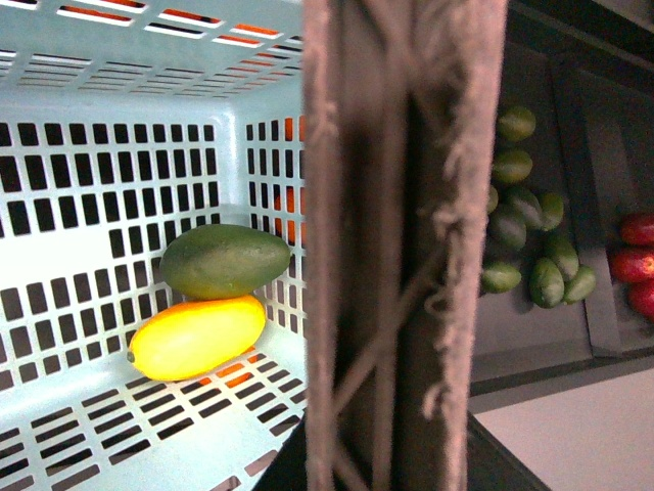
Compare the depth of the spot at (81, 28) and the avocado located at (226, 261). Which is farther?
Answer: avocado located at (226, 261)
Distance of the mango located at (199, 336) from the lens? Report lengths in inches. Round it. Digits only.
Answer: 11
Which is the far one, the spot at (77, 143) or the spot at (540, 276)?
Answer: spot at (540, 276)
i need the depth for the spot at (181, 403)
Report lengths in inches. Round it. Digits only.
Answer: 11
